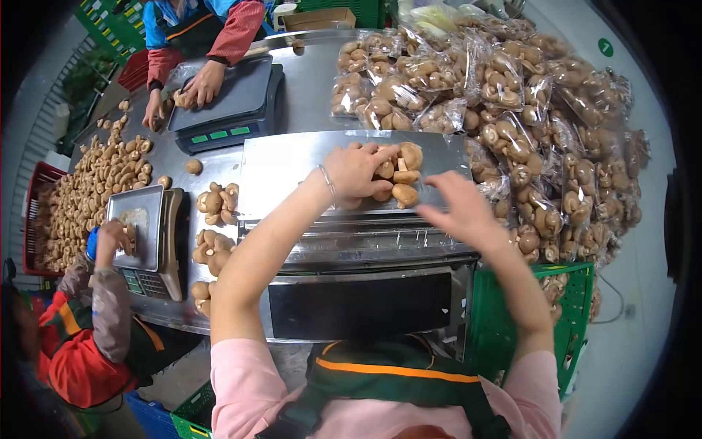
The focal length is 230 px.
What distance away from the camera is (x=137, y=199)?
518mm

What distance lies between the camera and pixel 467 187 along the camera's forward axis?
278mm

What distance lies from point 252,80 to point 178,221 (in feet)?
1.599

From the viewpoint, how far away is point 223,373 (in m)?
0.175

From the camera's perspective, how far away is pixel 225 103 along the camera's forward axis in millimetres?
523

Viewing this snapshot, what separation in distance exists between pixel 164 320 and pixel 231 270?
610 mm

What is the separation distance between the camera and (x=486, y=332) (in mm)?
442

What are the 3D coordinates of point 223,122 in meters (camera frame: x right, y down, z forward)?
(-0.332, -0.301, 0.541)

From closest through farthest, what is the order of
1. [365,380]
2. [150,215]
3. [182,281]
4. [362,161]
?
[365,380], [362,161], [150,215], [182,281]

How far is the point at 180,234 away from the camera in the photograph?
0.572 metres

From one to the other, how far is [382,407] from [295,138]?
1.576ft

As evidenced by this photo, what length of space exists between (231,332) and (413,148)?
0.409m

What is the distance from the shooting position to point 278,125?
658mm

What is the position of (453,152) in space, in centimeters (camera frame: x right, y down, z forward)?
(25.8, -16.3, 43.6)

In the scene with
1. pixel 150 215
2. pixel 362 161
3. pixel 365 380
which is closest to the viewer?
pixel 365 380

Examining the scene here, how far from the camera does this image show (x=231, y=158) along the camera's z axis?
24.74 inches

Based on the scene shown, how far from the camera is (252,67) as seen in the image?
552mm

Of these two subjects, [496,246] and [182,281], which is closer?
[496,246]

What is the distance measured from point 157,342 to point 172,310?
167 millimetres

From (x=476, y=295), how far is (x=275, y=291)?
52.6 centimetres

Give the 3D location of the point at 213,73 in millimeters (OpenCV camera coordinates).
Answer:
(-354, -432, 455)

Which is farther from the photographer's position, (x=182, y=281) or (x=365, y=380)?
(x=182, y=281)

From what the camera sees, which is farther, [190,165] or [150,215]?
[190,165]
